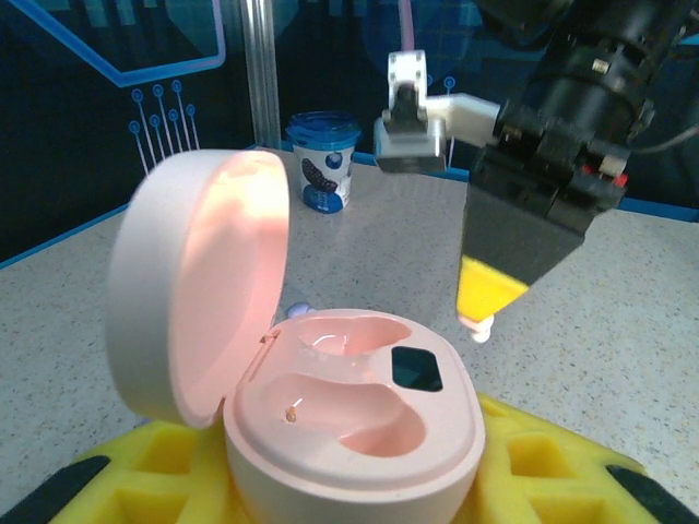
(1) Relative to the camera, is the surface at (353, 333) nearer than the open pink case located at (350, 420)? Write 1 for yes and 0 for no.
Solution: 0
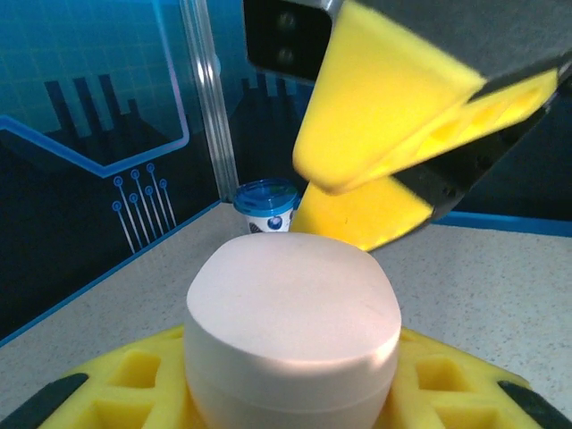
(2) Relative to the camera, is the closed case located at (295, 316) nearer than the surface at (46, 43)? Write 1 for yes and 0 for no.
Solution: 1
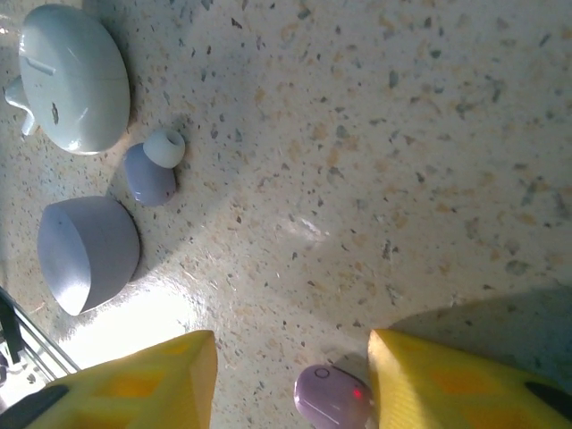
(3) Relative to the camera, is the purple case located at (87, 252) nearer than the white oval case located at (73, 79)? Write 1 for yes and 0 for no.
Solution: 0
